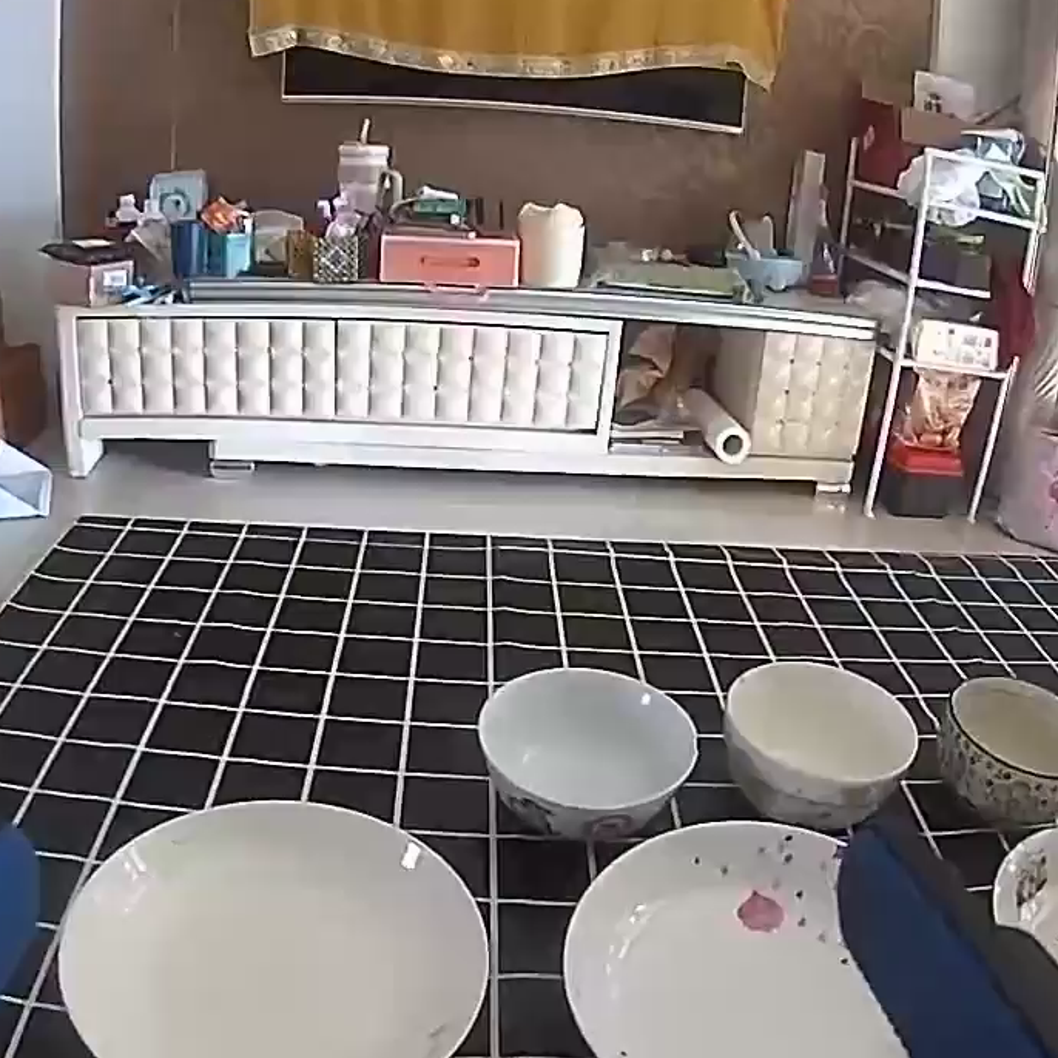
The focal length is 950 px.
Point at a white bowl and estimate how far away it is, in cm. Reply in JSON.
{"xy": [585, 751], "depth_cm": 51.4}
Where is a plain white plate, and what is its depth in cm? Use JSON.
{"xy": [273, 963], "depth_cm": 38.6}
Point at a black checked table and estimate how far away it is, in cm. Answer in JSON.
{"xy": [266, 620], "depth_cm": 66.7}
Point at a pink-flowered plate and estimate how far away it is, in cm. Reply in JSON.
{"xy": [728, 990], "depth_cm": 38.0}
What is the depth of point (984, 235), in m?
1.730
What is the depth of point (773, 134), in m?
2.003
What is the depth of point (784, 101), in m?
1.964
